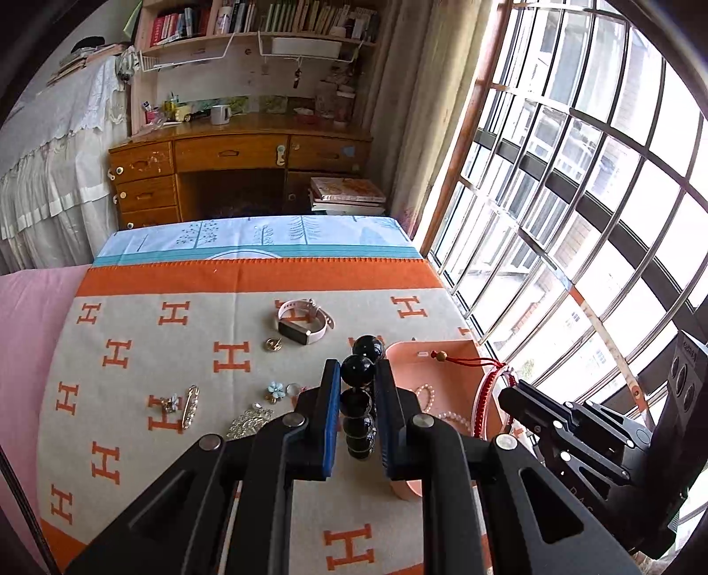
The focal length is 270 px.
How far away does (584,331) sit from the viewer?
46.2cm

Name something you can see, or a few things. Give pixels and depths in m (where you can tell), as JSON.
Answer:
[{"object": "pink watch", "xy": [303, 320]}, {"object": "desk", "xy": [239, 173]}, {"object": "gold ring", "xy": [273, 344]}, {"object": "pin", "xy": [190, 405], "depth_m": 0.244}, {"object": "flower brooch", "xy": [275, 391], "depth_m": 0.274}, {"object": "H-patterned blanket", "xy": [132, 398], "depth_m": 0.226}]

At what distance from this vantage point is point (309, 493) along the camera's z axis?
0.21 metres

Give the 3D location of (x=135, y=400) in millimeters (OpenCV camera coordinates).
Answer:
(-252, 117, 225)

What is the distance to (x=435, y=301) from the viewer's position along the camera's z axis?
43.2 centimetres

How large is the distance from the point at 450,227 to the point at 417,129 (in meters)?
0.43

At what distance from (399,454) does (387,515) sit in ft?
0.71

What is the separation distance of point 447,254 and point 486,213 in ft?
0.82

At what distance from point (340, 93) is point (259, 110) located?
1.708ft

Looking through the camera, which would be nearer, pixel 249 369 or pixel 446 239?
pixel 249 369

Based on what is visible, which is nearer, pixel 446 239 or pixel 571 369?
pixel 571 369

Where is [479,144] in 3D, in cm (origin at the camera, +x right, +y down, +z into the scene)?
(45.0, -54.9, 76.9)

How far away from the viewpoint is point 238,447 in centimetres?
7.2

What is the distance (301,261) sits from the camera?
443 mm

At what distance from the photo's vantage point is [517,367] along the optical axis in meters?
0.69

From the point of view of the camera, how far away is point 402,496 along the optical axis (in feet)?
0.70

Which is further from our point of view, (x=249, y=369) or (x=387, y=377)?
(x=249, y=369)

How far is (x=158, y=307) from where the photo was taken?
0.32m
